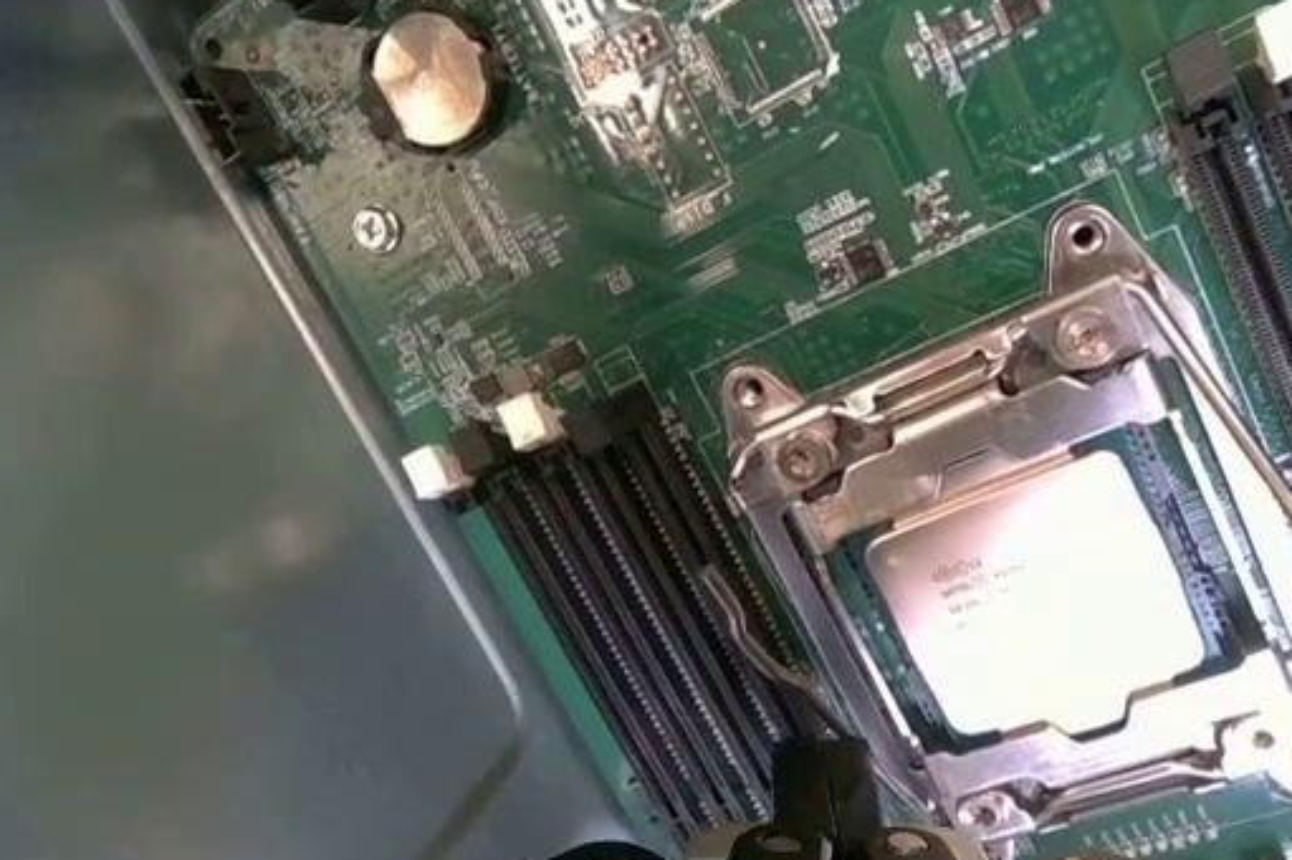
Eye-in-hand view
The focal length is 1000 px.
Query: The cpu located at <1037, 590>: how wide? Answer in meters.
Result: 0.042 meters.
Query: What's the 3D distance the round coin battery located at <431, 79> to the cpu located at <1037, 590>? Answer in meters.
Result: 0.123 meters.
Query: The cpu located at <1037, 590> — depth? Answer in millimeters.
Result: 153 millimeters.
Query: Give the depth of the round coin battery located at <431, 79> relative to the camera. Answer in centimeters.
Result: 15.4 centimeters.
